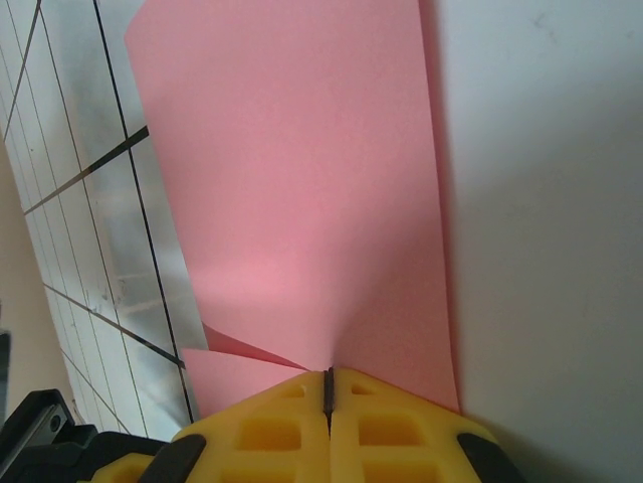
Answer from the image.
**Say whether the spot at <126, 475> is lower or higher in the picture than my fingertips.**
In the picture, the spot at <126, 475> appears lower than the fingertips.

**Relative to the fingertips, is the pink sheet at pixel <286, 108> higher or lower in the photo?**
The pink sheet at pixel <286, 108> is higher in the photo.

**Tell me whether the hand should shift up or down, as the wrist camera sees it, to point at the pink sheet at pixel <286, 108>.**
Up, in the image.

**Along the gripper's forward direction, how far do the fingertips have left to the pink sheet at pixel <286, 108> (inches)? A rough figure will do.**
Roughly 1in.

